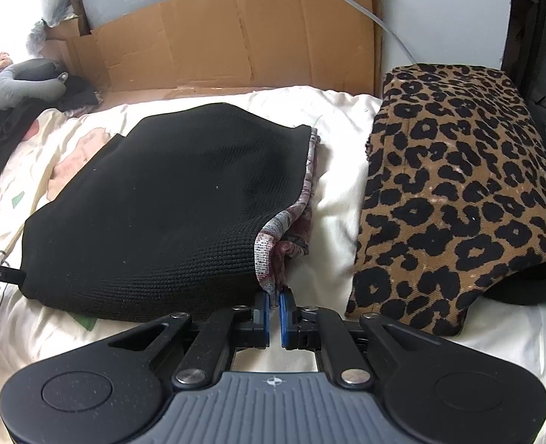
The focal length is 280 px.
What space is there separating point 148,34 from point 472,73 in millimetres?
640

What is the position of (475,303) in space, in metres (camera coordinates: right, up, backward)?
(0.158, -0.063, -0.172)

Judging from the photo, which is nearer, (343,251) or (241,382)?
(241,382)

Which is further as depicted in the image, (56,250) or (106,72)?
(106,72)

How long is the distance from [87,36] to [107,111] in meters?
0.329

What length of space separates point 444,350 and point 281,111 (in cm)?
36.5

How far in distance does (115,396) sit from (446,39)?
0.477m

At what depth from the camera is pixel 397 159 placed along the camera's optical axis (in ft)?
0.654

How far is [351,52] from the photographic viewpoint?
36.4cm

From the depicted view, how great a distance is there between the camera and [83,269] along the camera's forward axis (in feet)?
0.698

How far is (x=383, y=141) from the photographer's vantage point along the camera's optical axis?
0.693 ft

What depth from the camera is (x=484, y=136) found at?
18.0 centimetres

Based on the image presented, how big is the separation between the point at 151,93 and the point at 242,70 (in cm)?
26.9

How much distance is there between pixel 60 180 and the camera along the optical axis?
36.9 centimetres

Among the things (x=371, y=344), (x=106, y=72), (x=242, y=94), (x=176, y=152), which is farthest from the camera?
(x=106, y=72)

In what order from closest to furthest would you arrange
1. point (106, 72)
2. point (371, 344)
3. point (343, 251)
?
point (371, 344) → point (343, 251) → point (106, 72)

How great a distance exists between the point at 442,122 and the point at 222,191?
199 millimetres

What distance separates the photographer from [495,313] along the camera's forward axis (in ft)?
0.530

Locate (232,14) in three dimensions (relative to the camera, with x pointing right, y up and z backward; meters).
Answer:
(-0.071, 0.363, -0.392)

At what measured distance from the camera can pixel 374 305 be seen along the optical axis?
0.182 m

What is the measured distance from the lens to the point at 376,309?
0.592ft

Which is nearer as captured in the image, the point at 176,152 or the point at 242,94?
the point at 176,152

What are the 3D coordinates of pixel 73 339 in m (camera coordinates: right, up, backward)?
(-0.185, -0.107, -0.194)
